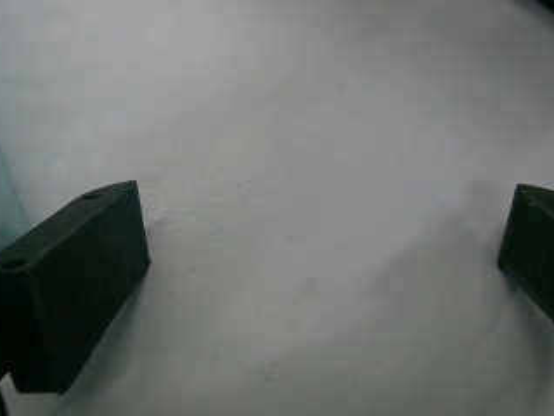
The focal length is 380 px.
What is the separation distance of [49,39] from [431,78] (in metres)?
0.130

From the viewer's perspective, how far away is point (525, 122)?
0.372 feet

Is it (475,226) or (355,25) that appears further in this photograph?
(355,25)

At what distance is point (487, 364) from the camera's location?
3.35 inches

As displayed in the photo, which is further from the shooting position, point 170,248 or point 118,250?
point 170,248

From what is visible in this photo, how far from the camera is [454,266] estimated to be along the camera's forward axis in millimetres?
95

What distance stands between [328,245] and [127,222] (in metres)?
0.049

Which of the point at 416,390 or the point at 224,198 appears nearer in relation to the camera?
the point at 416,390

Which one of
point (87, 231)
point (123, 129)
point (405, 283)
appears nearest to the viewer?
point (87, 231)

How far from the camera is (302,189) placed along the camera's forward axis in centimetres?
10.6

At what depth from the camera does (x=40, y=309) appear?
59 millimetres

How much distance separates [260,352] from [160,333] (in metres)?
0.024

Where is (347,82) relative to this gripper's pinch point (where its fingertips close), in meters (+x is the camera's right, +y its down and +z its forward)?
(0.006, -0.043, 0.010)

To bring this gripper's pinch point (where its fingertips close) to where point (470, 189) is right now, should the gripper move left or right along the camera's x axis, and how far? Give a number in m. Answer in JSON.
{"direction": "right", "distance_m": 0.039}

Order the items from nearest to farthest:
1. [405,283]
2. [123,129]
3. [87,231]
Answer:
[87,231], [405,283], [123,129]

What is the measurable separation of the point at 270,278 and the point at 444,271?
0.045m

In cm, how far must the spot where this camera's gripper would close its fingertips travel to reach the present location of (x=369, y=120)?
3.2

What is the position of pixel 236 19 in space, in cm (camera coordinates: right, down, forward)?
(-1.4, -6.7, 13.4)

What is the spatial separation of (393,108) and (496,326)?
69mm

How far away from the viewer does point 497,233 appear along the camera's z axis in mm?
99

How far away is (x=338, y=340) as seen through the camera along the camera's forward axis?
89 millimetres

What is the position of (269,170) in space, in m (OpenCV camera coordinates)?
(-0.002, -0.011, 0.108)

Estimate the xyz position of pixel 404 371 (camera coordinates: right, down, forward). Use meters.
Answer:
(0.030, 0.038, 0.085)

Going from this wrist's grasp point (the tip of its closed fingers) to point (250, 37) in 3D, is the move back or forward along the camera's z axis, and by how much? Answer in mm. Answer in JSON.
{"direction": "forward", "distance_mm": 20}

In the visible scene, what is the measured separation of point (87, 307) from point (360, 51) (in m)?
0.111

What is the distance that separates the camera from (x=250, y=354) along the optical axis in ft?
0.289

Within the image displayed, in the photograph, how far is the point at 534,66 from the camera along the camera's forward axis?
0.404ft
